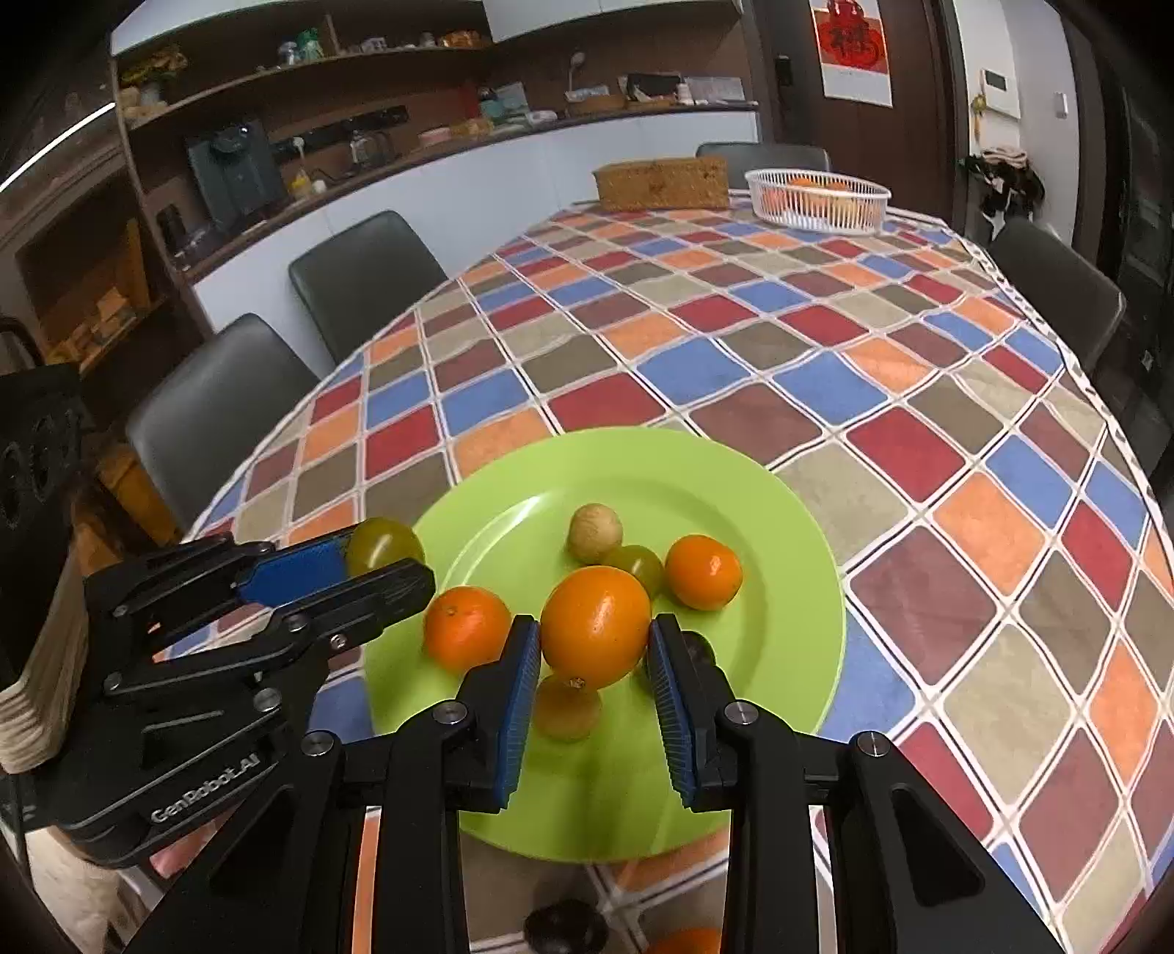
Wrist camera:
Reading the image from right to left, which do you come to first, the green fruit at (381,541) or the smaller orange fruit at (703,571)? Answer: the smaller orange fruit
Is it true that the green fruit at (381,541) is anywhere but the left half of the image? Answer: no
